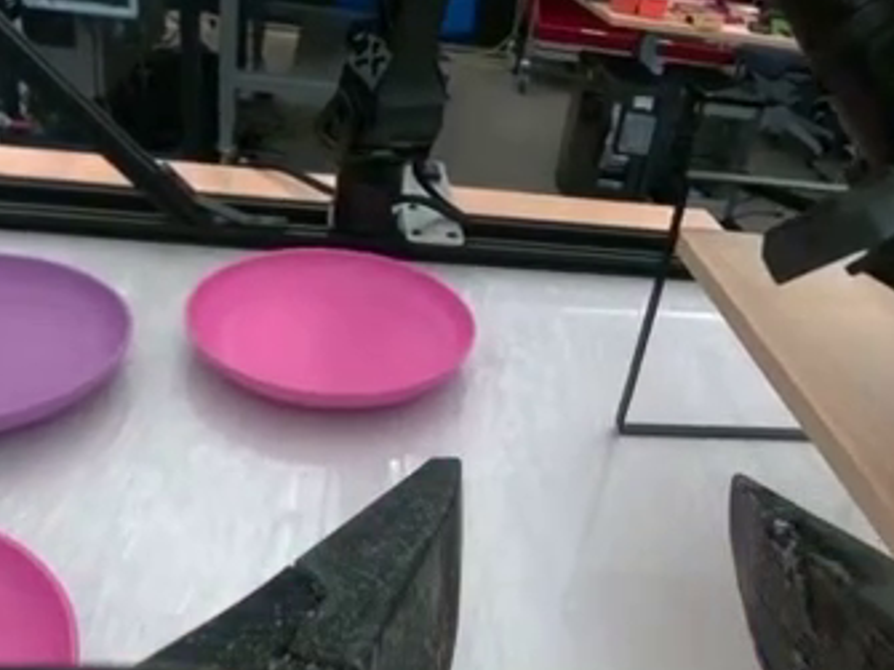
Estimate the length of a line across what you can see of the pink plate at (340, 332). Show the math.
True span ≈ 18.4 cm
Edges: (190, 328), (473, 328)
Span in pixels = 473 - 190 = 283 px
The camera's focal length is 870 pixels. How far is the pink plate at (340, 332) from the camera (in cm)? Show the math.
Distance = focal length · true span / span in pixels = 870 · 18.4 / 283 = 56.6 cm
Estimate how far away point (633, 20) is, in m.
2.922
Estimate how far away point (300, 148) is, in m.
3.082
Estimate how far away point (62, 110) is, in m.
0.608
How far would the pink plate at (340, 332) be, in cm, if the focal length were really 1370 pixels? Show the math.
Distance = focal length · true span / span in pixels = 1370 · 18.4 / 283 = 89.1 cm
